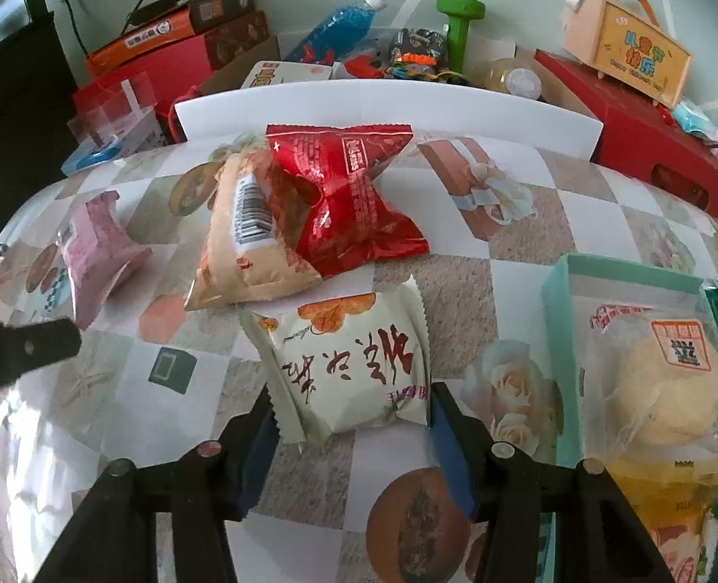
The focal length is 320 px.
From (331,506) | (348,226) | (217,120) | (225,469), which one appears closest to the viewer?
(225,469)

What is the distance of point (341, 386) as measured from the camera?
109mm

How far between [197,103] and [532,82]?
0.34 meters

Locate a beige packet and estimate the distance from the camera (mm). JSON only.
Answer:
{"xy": [247, 243], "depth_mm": 128}

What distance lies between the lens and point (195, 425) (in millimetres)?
119

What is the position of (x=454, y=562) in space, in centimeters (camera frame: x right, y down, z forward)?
(3.7, 10.1, 8.5)

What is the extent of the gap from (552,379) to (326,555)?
12.1 cm

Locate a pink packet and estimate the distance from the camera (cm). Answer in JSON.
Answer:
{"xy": [90, 253], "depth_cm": 13.6}

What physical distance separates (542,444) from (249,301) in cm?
15.0

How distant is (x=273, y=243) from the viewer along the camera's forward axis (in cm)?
13.0

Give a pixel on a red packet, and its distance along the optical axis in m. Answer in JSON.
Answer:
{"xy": [346, 195], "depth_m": 0.127}

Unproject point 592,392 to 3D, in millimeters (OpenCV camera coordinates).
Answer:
(93, 39, 99)

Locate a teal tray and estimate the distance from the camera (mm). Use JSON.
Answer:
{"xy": [555, 300], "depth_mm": 127}

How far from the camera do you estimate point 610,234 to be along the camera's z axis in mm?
166

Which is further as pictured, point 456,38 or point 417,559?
point 456,38

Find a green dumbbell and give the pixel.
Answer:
[459, 23]

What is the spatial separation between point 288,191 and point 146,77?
387 mm

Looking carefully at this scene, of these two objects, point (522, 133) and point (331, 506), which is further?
point (522, 133)

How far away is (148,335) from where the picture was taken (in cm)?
14.3

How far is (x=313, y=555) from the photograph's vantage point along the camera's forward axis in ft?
0.29

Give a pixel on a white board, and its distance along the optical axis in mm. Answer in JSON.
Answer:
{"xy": [383, 102], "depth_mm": 230}

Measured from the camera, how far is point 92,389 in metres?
0.12

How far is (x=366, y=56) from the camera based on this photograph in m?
0.35
